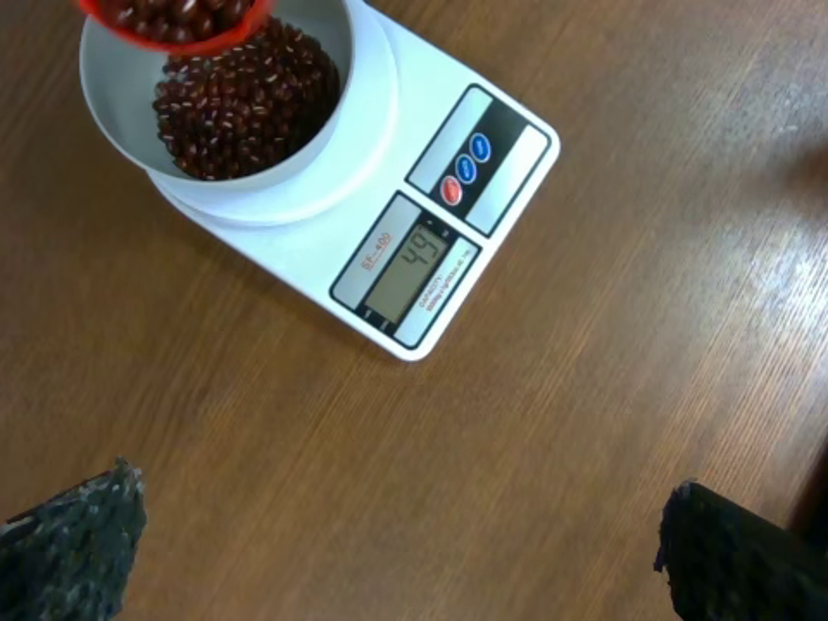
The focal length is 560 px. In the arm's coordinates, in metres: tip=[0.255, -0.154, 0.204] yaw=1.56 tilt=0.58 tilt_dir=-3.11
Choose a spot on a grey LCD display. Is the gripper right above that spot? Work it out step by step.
Grey LCD display: at (423, 249)
Where the gripper would land: (420, 422)
Error right in the picture: about 0.001 m
Error up in the picture: about 0.093 m
Picture right, in the arm's axes = (cos(yaw), sin(yaw)) = (cos(1.56), sin(1.56)) = (0.011, 1.000)
Picture up, in the arm's axes = (-sin(yaw), cos(yaw)) = (-1.000, 0.011)
Move = error right * picture right + error up * picture up = 0.001 * (0.011, 1.000) + 0.093 * (-1.000, 0.011) = (-0.093, 0.002) m
Target = tip + move = (0.255, -0.154) + (-0.093, 0.002) = (0.162, -0.152) m
Distance to move = sqrt((-0.093)^2 + 0.002^2) = 0.093 m
Lined up (within 0.02 m)? 0.093 >= 0.02, so no
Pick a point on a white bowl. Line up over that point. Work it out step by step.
White bowl: at (121, 68)
Where the gripper would land: (420, 422)
Error right in the picture: about -0.141 m
Error up in the picture: about 0.166 m
Picture right, in the arm's axes = (cos(yaw), sin(yaw)) = (cos(1.56), sin(1.56)) = (0.011, 1.000)
Picture up, in the arm's axes = (-sin(yaw), cos(yaw)) = (-1.000, 0.011)
Move = error right * picture right + error up * picture up = -0.141 * (0.011, 1.000) + 0.166 * (-1.000, 0.011) = (-0.168, -0.139) m
Target = tip + move = (0.255, -0.154) + (-0.168, -0.139) = (0.087, -0.293) m
Distance to move = sqrt((-0.168)^2 + (-0.139)^2) = 0.218 m
Lined up already (within 0.02 m)? 0.218 >= 0.02, so no
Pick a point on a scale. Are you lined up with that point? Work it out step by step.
Scale: at (388, 223)
Where the gripper would land: (420, 422)
Error right in the picture: about -0.017 m
Error up in the picture: about 0.106 m
Picture right, in the arm's axes = (cos(yaw), sin(yaw)) = (cos(1.56), sin(1.56)) = (0.011, 1.000)
Picture up, in the arm's axes = (-sin(yaw), cos(yaw)) = (-1.000, 0.011)
Move = error right * picture right + error up * picture up = -0.017 * (0.011, 1.000) + 0.106 * (-1.000, 0.011) = (-0.106, -0.016) m
Target = tip + move = (0.255, -0.154) + (-0.106, -0.016) = (0.149, -0.170) m
Distance to move = sqrt((-0.106)^2 + (-0.016)^2) = 0.107 m
Lined up (within 0.02 m)? 0.107 >= 0.02, so no
